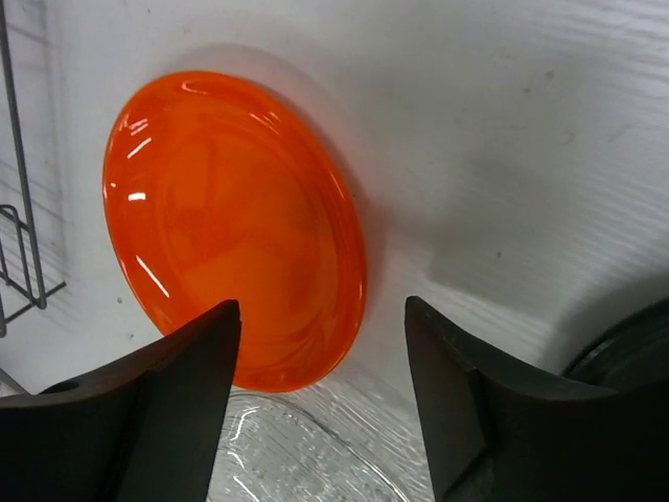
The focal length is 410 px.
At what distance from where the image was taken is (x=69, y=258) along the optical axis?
0.284 meters

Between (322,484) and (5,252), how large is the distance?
300 millimetres

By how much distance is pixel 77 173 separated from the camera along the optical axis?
0.245m

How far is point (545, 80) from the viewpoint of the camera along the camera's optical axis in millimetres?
121

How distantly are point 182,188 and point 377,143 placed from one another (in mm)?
104

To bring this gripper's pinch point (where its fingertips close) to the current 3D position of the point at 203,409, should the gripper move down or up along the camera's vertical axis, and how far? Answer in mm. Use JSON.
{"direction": "down", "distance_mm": 21}

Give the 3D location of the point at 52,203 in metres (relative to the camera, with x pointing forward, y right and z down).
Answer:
(0.270, -0.187, -0.033)

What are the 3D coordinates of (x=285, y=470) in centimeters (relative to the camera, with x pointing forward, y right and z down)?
(25.0, -3.1, 13.2)

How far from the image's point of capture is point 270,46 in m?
0.159

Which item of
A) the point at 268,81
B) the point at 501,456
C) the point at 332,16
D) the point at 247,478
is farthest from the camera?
the point at 247,478

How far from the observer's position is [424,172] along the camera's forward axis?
0.484 ft

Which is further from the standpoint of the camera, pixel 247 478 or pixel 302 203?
pixel 247 478

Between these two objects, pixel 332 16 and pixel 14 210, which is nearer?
pixel 332 16

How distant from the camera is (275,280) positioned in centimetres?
19.4

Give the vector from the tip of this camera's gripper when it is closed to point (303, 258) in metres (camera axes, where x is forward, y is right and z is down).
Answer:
(0.031, -0.009, -0.017)

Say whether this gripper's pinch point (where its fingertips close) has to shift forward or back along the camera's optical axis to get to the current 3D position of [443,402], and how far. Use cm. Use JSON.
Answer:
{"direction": "back", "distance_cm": 5.4}

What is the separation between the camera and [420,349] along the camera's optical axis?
0.393 ft

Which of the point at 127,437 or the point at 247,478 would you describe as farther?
the point at 247,478

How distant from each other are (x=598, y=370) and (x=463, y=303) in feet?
0.158

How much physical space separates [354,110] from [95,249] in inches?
8.03

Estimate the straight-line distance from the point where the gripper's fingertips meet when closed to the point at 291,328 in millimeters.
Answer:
54

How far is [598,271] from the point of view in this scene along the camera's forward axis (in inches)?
5.20

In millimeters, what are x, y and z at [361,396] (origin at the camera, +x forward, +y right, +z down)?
(200, 12, 69)

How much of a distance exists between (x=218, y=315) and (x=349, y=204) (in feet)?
0.216

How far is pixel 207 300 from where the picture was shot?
0.726 ft

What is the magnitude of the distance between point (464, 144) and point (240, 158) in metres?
0.093

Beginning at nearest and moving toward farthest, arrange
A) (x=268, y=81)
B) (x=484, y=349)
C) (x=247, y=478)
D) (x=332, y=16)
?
1. (x=484, y=349)
2. (x=332, y=16)
3. (x=268, y=81)
4. (x=247, y=478)
